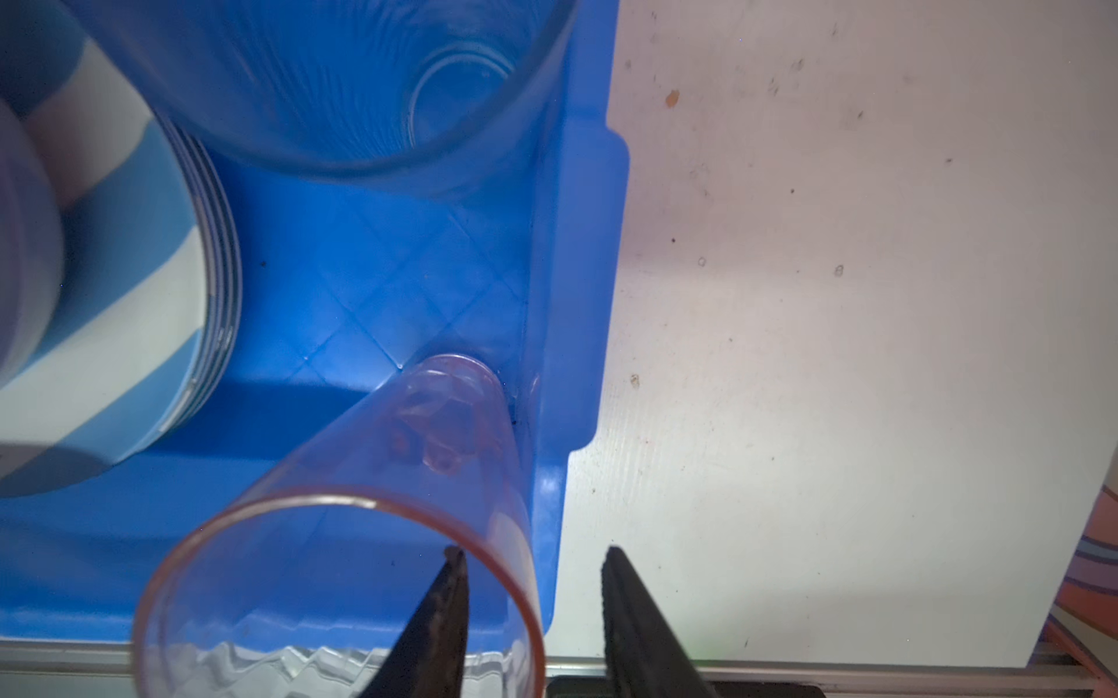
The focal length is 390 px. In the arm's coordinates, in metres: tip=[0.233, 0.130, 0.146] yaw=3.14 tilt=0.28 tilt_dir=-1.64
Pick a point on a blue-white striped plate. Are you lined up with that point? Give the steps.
Blue-white striped plate: pixel (95, 398)
Where the gripper would land: (532, 570)
Gap right in the picture ≈ -0.188 m
Gap up in the picture ≈ 0.017 m
Picture right, in the arm's axes = (cos(yaw), sin(yaw)) = (cos(3.14), sin(3.14)) = (-1.000, 0.002)
Picture up, in the arm's axes = (-sin(yaw), cos(yaw)) = (-0.002, -1.000)
Move = gap right · picture right + gap up · picture up = -0.188 · (-1.000, 0.002) + 0.017 · (-0.002, -1.000) = (0.188, -0.017) m
Target = tip + move = (0.233, 0.130) + (0.188, -0.017) = (0.421, 0.113) m
Length of the move = √(0.188² + (-0.017)²) = 0.189 m
Lined up (within 0.02 m)? 0.189 ≥ 0.02, so no
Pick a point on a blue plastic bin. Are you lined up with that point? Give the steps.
Blue plastic bin: pixel (382, 280)
Where the gripper would land: (532, 570)
Gap right in the picture ≈ -0.075 m
Gap up in the picture ≈ 0.062 m
Picture right, in the arm's axes = (cos(yaw), sin(yaw)) = (cos(3.14), sin(3.14)) = (-1.000, 0.002)
Picture up, in the arm's axes = (-sin(yaw), cos(yaw)) = (-0.002, -1.000)
Move = gap right · picture right + gap up · picture up = -0.075 · (-1.000, 0.002) + 0.062 · (-0.002, -1.000) = (0.075, -0.062) m
Target = tip + move = (0.233, 0.130) + (0.075, -0.062) = (0.308, 0.068) m
Length of the move = √(0.075² + (-0.062)²) = 0.097 m
Lined up (within 0.02 m)? 0.097 ≥ 0.02, so no
